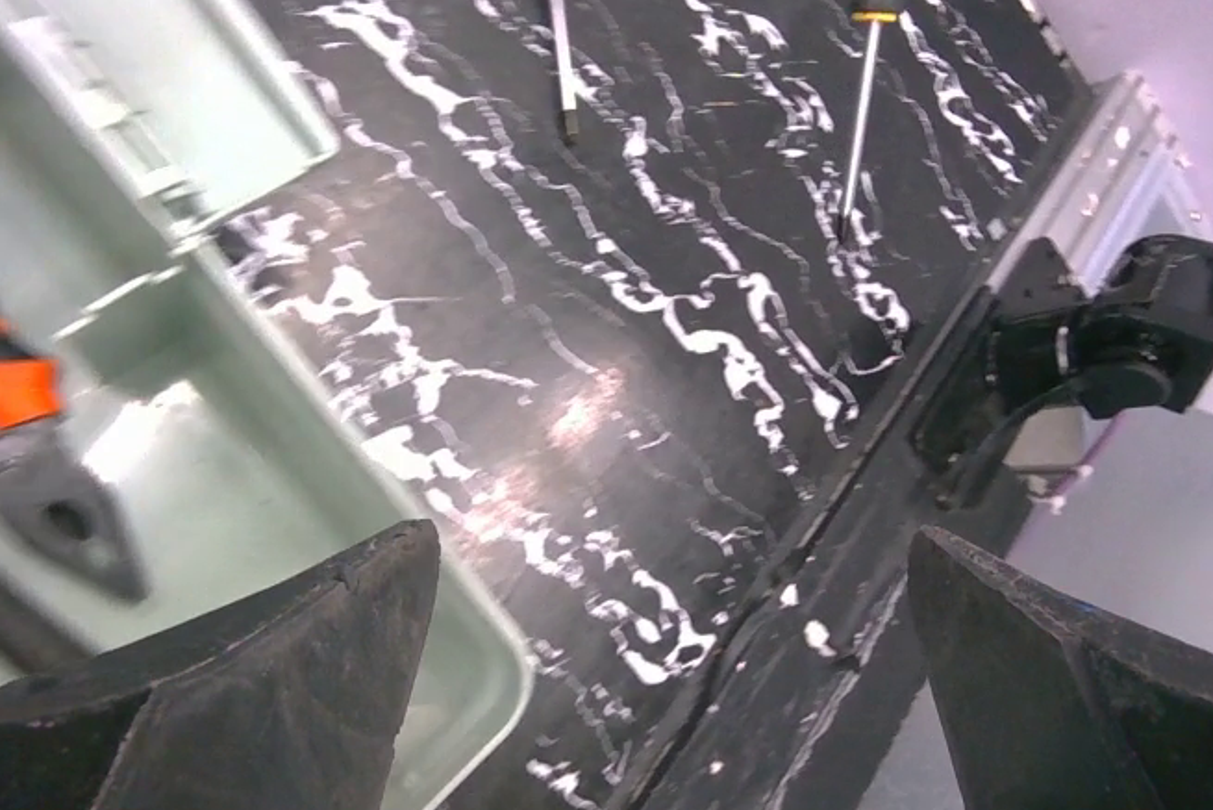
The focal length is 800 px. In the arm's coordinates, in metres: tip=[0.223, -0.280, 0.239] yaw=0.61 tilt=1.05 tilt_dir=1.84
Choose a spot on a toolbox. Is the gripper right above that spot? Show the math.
Toolbox: at (115, 117)
Where the gripper would land: (408, 521)
Gap right in the picture: about -0.100 m
Gap up in the picture: about 0.105 m
Picture right, in the arm's axes = (cos(yaw), sin(yaw)) = (cos(0.61), sin(0.61)) = (0.820, 0.573)
Picture up, in the arm's axes = (-sin(yaw), cos(yaw)) = (-0.573, 0.820)
Move = gap right * picture right + gap up * picture up = -0.100 * (0.820, 0.573) + 0.105 * (-0.573, 0.820) = (-0.142, 0.029) m
Goal = tip + move = (0.223, -0.280) + (-0.142, 0.029) = (0.081, -0.251) m
Length of the move = sqrt((-0.142)^2 + 0.029^2) = 0.145 m
Lined up (within 0.02 m)? 0.145 >= 0.02, so no
